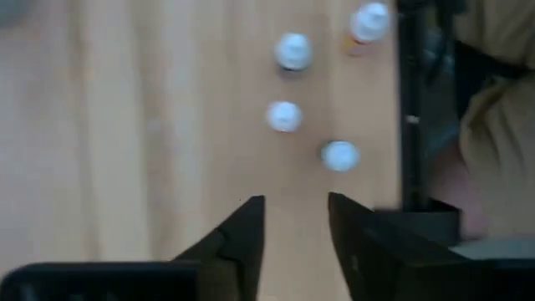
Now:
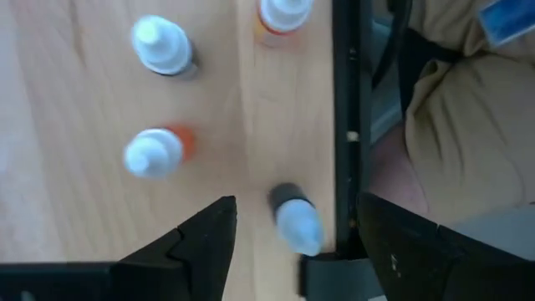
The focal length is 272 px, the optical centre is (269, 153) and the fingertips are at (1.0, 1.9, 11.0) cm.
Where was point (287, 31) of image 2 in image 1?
[368, 42]
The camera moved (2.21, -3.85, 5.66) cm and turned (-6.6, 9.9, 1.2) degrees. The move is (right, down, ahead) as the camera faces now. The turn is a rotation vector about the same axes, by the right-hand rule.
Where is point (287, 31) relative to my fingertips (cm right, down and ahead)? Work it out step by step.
Match in image 1: (368, 42)
Lens distortion: small
Without the rotation = (368, 42) rotated by (6.6, -9.9, -1.2) degrees = (319, 8)
Disparity in x = 319 - 287 = 32 px
Pixels from centre = 319 - 269 = 50 px
Depth = (focal length * move right - pixels from centre * move ahead) / disparity = (272 * 2.21 - 50 * 5.66) / 32 = (601.12 - 283) / 32 = 318.12 / 32 = 9.9 cm
Right of the camera = (x - centre x) * depth / focal length = (287 - 269) * 9.9 / 272 = 0.7 cm
Down from the camera = (y - centre y) * depth / focal length = (31 - 153) * 9.9 / 272 = -4.4 cm
From the fingertips = (right, down, depth) - fingertips = (0.7, -4.4, 9.9) - (1.0, 1.9, 11.0) = (-0.3, -6.3, -1.1) cm
If I closed now, would that point be between the fingertips? no
